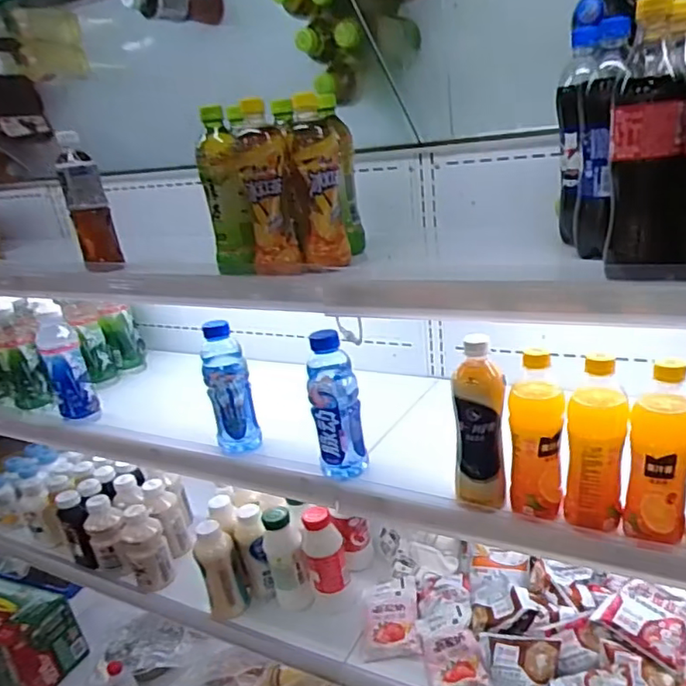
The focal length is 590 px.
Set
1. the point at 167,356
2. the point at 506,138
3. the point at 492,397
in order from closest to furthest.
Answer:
the point at 492,397 → the point at 506,138 → the point at 167,356

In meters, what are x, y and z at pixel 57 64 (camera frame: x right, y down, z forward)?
(-0.619, -0.599, 1.408)

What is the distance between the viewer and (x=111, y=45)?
1548 mm

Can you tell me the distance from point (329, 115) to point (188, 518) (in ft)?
2.65

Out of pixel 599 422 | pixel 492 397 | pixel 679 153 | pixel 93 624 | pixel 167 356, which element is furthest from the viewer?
pixel 93 624

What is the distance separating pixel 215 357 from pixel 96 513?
0.42m

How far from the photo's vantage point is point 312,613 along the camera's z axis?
966mm

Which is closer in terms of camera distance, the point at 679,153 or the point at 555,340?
the point at 679,153

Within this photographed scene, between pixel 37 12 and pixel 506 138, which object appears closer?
pixel 506 138

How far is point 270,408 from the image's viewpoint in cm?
96.5

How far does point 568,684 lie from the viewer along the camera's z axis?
705 millimetres

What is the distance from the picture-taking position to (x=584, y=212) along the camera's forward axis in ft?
2.32

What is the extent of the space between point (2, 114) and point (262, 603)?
1314mm

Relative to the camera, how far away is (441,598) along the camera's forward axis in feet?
2.88

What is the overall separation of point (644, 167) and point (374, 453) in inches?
26.06

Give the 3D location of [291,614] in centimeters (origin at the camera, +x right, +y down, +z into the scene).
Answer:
(-8.8, 46.3, 97.0)

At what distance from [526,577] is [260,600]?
1.464 feet

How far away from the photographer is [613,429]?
0.59 meters

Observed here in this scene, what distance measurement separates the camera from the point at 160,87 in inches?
66.41

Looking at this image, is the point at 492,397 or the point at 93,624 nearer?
the point at 492,397

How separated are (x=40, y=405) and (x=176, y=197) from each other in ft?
1.85

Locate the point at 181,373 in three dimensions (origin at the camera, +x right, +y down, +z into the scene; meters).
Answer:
(-0.355, 0.073, 1.340)

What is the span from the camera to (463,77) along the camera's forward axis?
1085 millimetres
